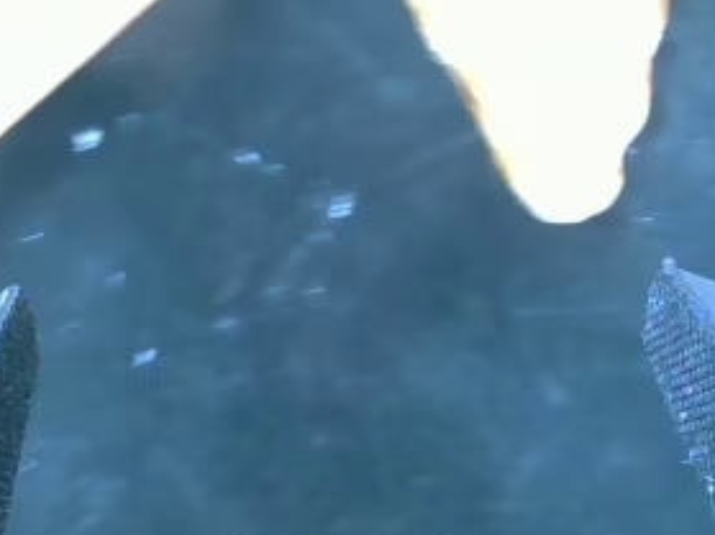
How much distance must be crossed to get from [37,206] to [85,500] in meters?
0.101

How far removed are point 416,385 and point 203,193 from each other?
0.094 meters

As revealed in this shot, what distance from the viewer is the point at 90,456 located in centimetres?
24.8

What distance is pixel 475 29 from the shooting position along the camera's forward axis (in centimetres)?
26.6

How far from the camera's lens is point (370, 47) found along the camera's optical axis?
0.293m

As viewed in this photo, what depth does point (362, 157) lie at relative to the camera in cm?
28.0

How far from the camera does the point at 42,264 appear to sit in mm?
268

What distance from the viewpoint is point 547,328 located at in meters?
0.262

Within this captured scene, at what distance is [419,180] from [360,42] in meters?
0.055

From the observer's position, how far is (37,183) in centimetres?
27.7

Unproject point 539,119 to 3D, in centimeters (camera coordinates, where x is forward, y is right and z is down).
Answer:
(25.9, 5.3, -4.4)

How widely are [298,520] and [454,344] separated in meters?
0.072

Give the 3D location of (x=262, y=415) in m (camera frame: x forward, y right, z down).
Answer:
(0.252, -0.030, 0.046)

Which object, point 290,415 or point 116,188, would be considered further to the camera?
point 116,188

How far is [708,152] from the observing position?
281 mm

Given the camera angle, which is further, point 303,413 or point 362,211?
point 362,211

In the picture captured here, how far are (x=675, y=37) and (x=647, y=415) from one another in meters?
0.129

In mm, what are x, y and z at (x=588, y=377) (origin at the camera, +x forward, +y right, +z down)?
(258, 69, 34)

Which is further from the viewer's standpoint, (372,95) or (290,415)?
(372,95)

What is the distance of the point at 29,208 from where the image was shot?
274 millimetres

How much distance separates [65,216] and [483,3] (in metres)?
0.150
